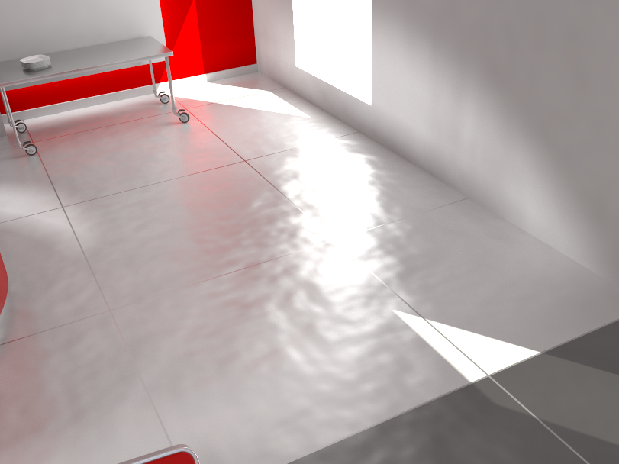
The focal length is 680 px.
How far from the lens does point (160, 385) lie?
3327mm

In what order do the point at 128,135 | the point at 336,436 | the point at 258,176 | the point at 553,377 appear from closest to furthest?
the point at 336,436 → the point at 553,377 → the point at 258,176 → the point at 128,135

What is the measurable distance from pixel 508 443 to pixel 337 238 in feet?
6.20

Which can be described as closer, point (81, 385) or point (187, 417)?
point (187, 417)

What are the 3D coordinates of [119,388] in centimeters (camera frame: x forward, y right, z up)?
(332, -95, -78)

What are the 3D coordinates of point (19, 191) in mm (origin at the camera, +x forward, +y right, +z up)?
(5319, -2311, 326)

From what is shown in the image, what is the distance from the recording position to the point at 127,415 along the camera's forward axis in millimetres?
3154

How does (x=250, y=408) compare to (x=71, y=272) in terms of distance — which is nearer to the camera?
(x=250, y=408)

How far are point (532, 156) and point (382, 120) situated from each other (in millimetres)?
1681

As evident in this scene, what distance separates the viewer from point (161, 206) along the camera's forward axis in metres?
4.98

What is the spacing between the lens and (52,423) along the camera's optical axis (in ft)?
10.2

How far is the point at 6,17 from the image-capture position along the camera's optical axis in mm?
6023

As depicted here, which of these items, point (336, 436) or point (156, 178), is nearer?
point (336, 436)

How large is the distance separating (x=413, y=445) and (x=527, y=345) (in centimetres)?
92

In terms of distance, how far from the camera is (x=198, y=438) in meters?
3.02

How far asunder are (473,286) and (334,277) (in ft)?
2.66

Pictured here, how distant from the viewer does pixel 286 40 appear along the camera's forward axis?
22.5ft

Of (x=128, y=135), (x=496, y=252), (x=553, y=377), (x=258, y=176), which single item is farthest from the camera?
(x=128, y=135)

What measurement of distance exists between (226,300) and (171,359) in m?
0.56

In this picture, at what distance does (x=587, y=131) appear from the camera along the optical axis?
12.4 feet

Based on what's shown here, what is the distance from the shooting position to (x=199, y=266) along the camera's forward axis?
13.9 ft

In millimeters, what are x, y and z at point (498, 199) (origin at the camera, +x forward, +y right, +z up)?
(4608, 1271, 217)

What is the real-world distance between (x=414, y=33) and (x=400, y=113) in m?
0.67
